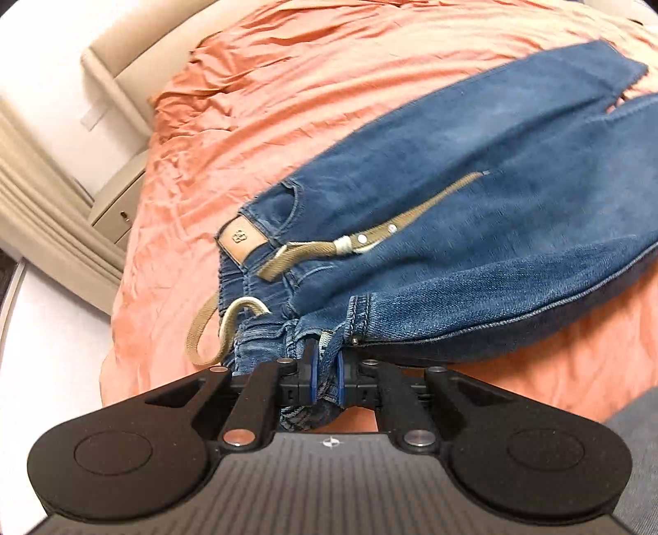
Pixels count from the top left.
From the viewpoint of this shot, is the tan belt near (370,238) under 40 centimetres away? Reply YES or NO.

YES.

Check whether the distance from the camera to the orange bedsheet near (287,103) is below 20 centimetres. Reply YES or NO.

NO.

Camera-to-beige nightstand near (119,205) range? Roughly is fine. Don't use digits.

One hundred six centimetres.

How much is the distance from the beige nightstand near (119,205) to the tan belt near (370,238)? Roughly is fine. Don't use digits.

One hundred twenty-six centimetres.

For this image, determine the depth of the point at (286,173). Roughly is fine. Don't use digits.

Forty-one centimetres.

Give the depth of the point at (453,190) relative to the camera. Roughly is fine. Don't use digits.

Twenty-six centimetres.

